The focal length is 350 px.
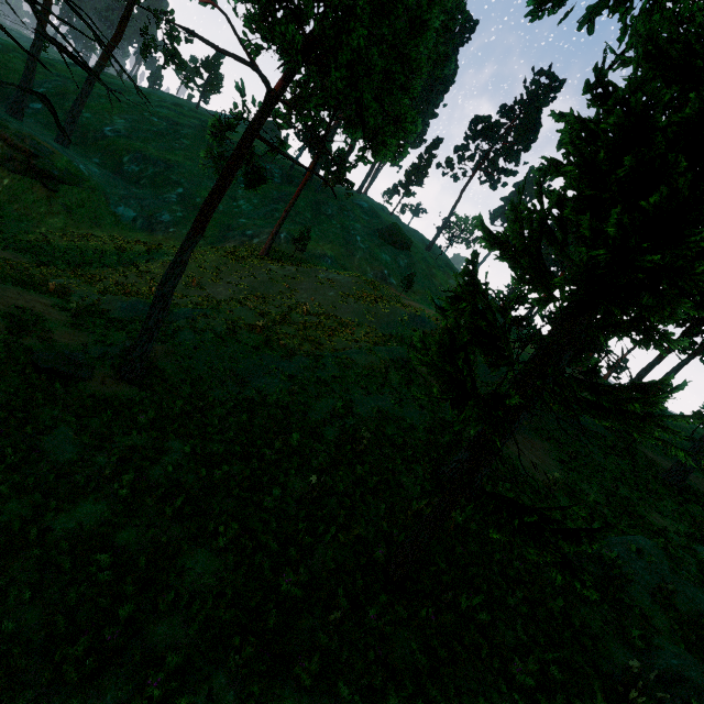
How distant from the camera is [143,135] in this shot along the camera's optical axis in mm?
46375

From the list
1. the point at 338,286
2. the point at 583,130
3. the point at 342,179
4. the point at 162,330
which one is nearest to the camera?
the point at 583,130

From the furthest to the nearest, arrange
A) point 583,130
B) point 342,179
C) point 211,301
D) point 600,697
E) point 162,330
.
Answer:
point 342,179 → point 211,301 → point 162,330 → point 600,697 → point 583,130

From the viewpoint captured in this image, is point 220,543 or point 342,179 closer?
point 220,543

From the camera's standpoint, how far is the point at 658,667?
24.5 feet

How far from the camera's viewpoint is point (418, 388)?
59.3ft

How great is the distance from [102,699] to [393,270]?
49295mm

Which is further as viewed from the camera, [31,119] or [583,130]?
[31,119]

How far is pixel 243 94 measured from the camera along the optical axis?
13133 millimetres

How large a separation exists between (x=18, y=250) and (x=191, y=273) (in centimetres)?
1217

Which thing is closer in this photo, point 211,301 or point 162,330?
point 162,330

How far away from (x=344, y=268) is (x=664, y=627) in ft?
130

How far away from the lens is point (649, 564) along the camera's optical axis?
1014cm

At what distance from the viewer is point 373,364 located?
19.0 m

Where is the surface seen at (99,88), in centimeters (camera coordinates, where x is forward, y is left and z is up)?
(5400, 3873, 4042)

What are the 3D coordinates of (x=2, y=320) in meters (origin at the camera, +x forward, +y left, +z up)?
(13.88, 13.77, 1.24)

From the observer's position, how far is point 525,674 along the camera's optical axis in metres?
6.45

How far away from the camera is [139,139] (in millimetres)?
45438

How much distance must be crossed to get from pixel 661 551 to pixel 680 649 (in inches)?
133

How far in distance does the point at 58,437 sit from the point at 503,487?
14.2 m

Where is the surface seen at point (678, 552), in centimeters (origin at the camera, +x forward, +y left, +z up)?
(1070, -992, -610)

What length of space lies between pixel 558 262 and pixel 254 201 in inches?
2163

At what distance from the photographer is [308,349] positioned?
764 inches
